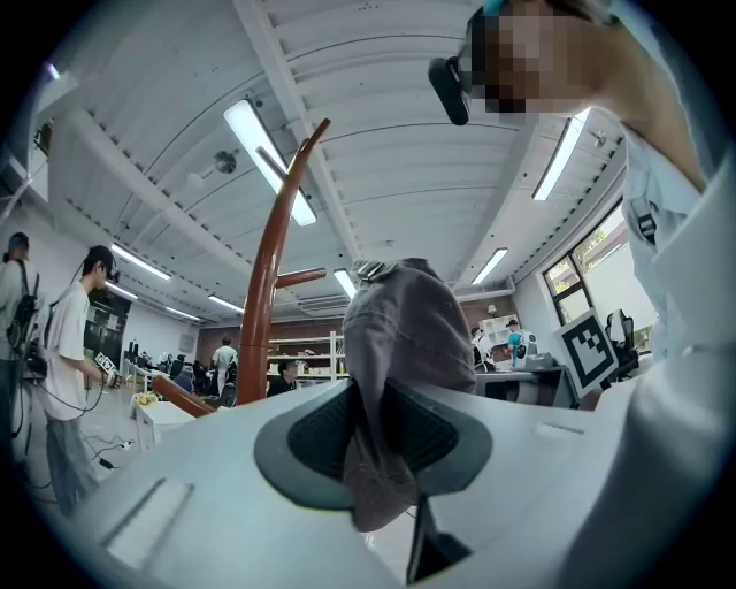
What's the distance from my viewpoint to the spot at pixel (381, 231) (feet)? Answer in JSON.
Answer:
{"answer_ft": 7.9}
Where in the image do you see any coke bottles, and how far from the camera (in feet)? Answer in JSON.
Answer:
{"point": null, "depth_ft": null}
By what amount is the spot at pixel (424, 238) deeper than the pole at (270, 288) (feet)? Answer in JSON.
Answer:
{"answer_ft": 7.7}
